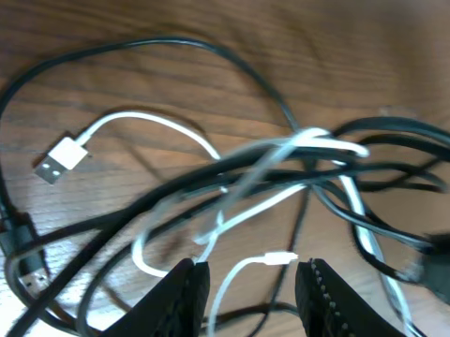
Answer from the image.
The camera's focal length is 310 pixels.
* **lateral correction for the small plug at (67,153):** Left
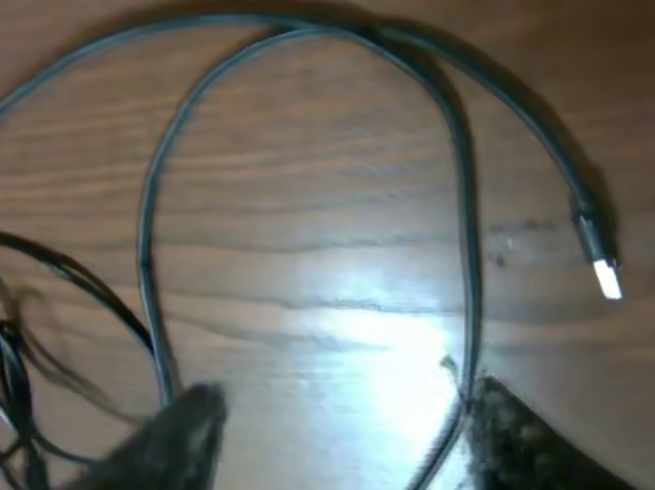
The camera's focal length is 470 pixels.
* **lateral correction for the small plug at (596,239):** Right
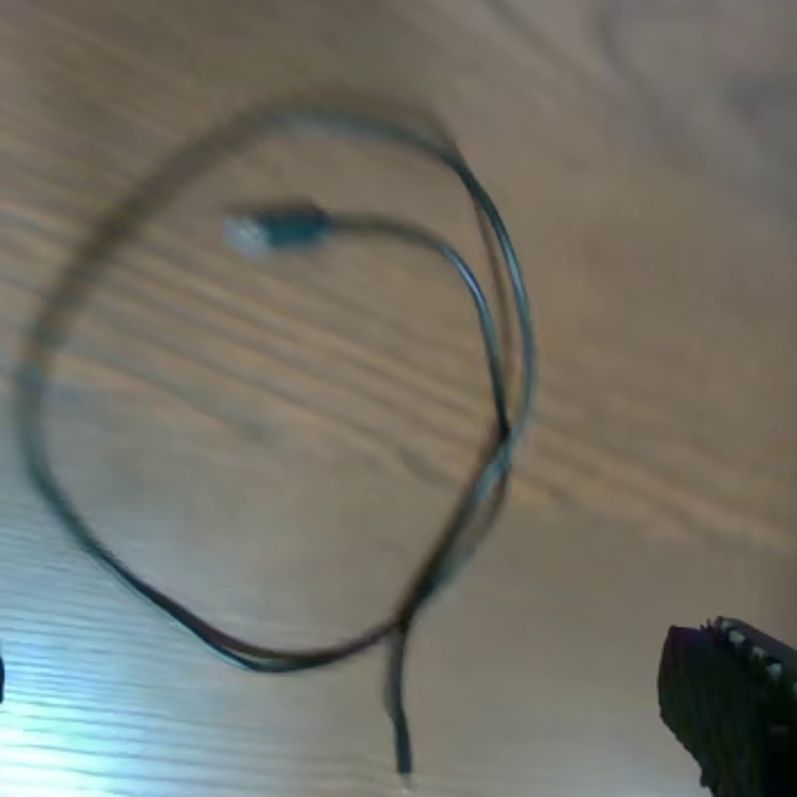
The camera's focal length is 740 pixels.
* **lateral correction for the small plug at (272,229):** Left
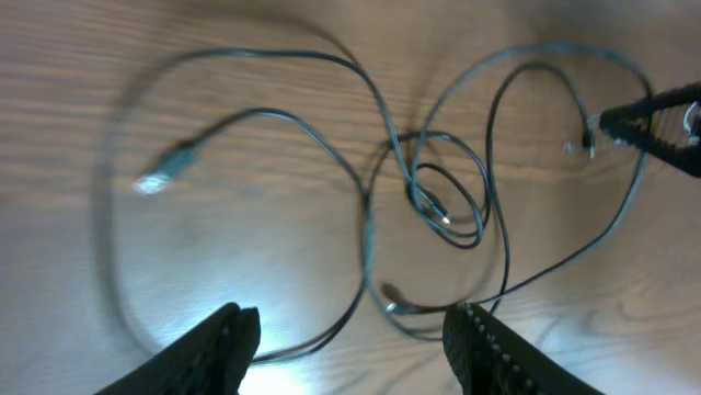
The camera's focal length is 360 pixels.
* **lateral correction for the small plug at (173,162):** Left
